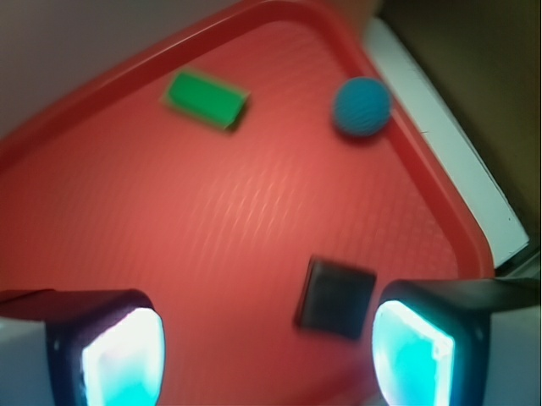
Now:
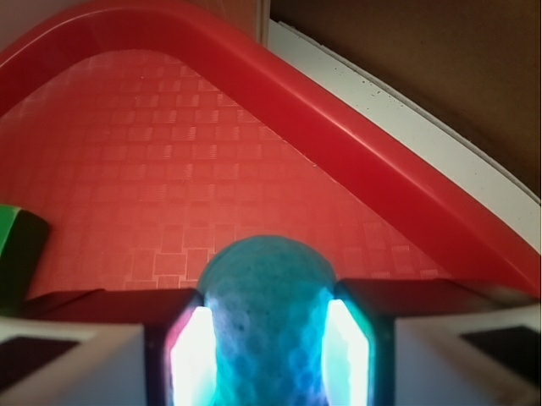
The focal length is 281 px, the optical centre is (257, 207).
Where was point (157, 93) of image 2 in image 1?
[282, 53]
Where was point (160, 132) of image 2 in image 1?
[280, 74]
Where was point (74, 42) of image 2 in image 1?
[243, 13]
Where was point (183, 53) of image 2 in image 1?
[299, 32]
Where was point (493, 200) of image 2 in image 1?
[439, 149]
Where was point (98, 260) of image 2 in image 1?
[245, 127]
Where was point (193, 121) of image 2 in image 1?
[297, 72]
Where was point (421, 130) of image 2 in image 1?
[416, 103]
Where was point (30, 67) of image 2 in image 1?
[220, 23]
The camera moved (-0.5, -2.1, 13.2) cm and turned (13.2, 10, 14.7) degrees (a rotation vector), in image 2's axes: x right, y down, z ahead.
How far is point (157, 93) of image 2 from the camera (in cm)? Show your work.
Same point in image 1: (282, 53)
Lens distortion: small
Corrected for the turn = (282, 53) rotated by (-13.2, -10, -14.7) degrees = (204, 132)
Shift in x = 204 - 157 = 47 px
Pixels from centre = 204 - 257 = -53 px
Depth = (focal length * move right - pixels from centre * move ahead) / shift = (281 * (-0.5) - (-53) * 13.2) / 47 = (-140.5 - (-699.6)) / 47 = 559.1 / 47 = 11.9 cm
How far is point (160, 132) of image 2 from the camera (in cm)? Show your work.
Same point in image 1: (280, 74)
Lens distortion: small
Corrected for the turn = (280, 74) rotated by (-13.2, -10, -14.7) degrees = (207, 150)
Shift in x = 207 - 160 = 47 px
Pixels from centre = 207 - 257 = -50 px
Depth = (focal length * move right - pixels from centre * move ahead) / shift = (281 * (-0.5) - (-50) * 13.2) / 47 = (-140.5 - (-660)) / 47 = 519.5 / 47 = 11.1 cm
